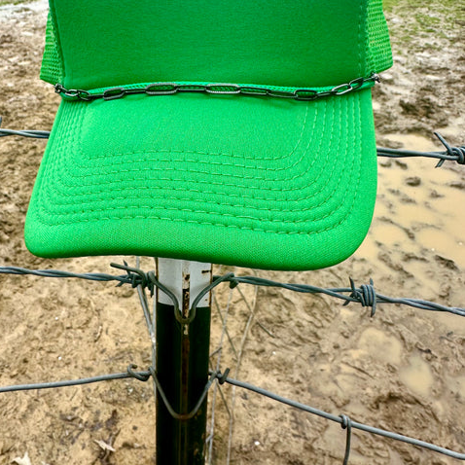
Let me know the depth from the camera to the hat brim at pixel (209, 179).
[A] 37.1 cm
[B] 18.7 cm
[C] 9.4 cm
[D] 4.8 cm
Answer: [A] 37.1 cm
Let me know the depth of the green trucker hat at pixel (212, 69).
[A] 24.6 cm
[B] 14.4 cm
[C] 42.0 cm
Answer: [C] 42.0 cm
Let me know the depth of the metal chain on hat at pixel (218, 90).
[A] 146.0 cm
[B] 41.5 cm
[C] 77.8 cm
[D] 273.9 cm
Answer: [B] 41.5 cm
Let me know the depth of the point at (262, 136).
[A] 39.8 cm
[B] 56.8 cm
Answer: [A] 39.8 cm
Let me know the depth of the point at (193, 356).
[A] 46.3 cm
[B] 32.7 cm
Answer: [A] 46.3 cm
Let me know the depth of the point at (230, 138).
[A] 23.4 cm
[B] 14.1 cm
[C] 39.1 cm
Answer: [C] 39.1 cm
